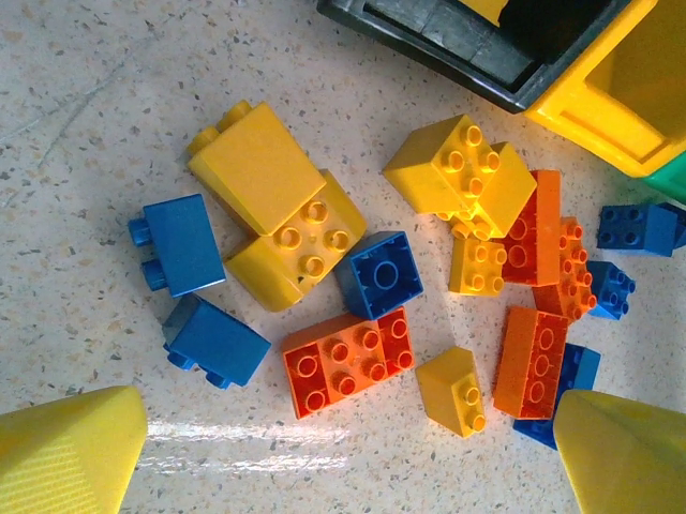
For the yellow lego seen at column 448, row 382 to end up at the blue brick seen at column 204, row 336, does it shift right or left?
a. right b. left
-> b.
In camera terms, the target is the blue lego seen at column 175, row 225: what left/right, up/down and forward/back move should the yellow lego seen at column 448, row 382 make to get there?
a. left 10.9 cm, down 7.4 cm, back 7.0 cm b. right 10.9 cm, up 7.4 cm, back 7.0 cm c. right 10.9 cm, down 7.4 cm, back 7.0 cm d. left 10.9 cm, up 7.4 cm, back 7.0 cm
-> d.
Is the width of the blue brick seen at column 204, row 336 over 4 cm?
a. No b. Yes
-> a.
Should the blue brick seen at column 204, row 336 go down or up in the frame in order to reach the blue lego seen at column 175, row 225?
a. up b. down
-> a.
